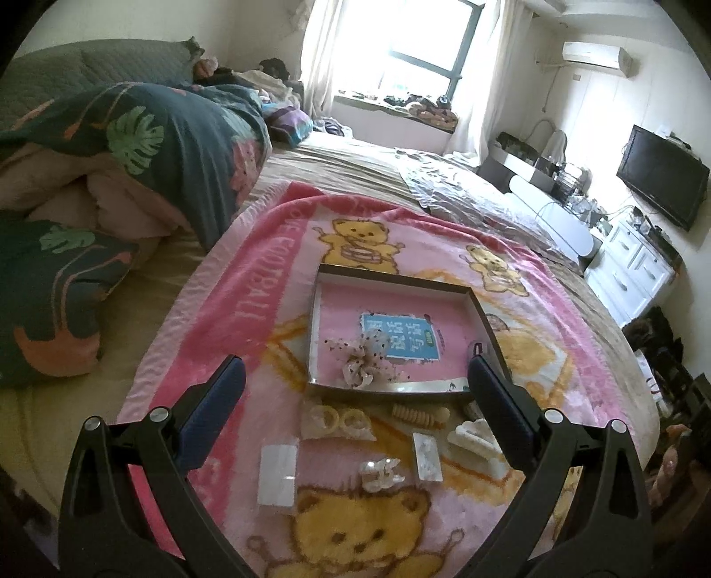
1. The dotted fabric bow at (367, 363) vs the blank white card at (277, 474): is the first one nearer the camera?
Nope
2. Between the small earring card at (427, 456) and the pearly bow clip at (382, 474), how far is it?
In the real scene, the pearly bow clip at (382, 474) and the small earring card at (427, 456) are separated by 6 cm, point to point.
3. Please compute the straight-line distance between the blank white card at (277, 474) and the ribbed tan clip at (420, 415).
Measured in 3D, the distance from the blank white card at (277, 474) to the ribbed tan clip at (420, 415) is 18 cm.
